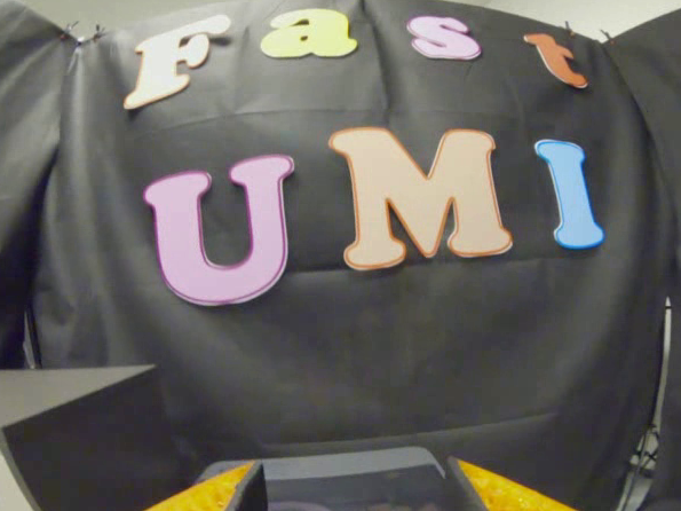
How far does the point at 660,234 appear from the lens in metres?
0.706

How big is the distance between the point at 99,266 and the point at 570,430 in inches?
43.27

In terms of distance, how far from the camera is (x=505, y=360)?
25.40 inches

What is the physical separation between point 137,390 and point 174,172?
0.496m

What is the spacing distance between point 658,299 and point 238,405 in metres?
1.010

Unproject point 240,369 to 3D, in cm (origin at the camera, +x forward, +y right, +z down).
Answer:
(64.4, -18.7, 23.4)

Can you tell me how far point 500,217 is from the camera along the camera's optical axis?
26.99 inches

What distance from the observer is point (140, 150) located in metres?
0.713

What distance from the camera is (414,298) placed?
26.04 inches

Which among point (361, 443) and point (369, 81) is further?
point (369, 81)

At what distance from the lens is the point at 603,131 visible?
0.737 meters

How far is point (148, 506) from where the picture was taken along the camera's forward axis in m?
0.326

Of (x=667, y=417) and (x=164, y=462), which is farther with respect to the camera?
(x=667, y=417)

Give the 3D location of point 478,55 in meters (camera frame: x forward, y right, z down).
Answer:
(0.753, 0.319, -0.585)

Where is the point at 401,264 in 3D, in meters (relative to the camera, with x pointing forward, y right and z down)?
(0.670, 0.109, 0.016)

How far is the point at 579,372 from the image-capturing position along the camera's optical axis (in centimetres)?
63.1

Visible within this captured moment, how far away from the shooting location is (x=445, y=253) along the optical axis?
672 millimetres

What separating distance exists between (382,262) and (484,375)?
314 millimetres

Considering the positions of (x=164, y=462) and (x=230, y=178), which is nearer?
(x=164, y=462)

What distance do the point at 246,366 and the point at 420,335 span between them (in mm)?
327

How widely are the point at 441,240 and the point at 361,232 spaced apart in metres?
0.148
